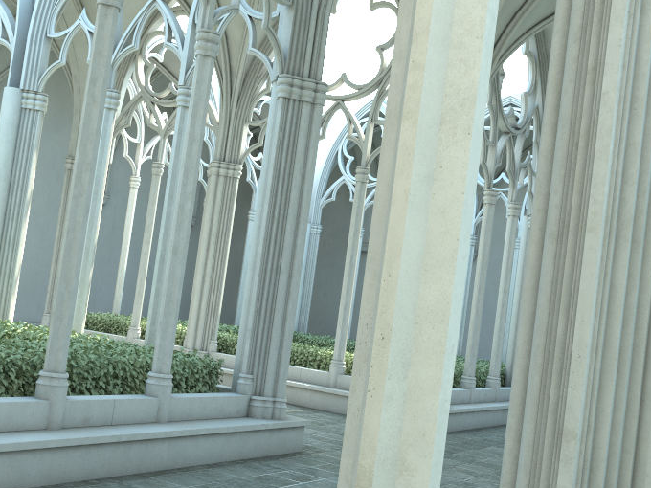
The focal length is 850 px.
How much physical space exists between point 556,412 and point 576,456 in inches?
6.7

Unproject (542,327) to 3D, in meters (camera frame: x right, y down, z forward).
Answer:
(0.77, 0.30, 3.02)

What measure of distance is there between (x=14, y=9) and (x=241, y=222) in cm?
1205

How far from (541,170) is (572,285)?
1.75ft

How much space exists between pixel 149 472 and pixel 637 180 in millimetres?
5546

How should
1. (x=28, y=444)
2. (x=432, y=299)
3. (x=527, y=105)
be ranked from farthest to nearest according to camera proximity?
(x=527, y=105) > (x=28, y=444) > (x=432, y=299)

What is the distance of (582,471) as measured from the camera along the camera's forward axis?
108 inches

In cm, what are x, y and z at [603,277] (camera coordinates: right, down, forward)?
(90, 11, 278)

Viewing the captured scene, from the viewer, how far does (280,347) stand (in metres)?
9.15

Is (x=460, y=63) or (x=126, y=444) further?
(x=126, y=444)

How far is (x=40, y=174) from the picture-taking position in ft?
72.5

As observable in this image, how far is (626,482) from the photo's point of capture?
2.79 m

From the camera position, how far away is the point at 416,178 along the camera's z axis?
5.14 feet

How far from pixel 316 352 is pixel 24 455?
349 inches

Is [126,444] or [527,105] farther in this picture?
[527,105]

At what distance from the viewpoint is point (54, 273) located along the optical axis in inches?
685

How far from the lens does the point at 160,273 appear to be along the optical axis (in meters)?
10.2

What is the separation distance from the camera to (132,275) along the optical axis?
25240mm

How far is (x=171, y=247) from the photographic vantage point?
7894 mm

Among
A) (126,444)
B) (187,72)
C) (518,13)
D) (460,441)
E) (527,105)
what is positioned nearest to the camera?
(126,444)

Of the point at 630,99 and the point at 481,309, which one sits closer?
the point at 630,99

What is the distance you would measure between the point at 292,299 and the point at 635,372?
6507mm

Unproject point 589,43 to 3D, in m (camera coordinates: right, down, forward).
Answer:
(0.92, -0.70, 3.00)
